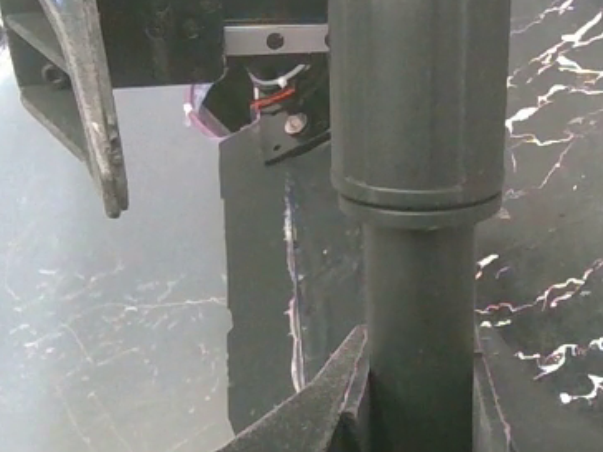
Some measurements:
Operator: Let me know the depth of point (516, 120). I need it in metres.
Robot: 0.456 metres
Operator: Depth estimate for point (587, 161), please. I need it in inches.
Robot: 16.0 inches
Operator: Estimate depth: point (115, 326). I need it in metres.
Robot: 0.575 metres
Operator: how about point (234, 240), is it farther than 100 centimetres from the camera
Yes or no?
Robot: no
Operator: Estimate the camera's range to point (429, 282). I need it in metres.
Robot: 0.100 metres
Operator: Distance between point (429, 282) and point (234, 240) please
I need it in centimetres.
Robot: 45.4 centimetres
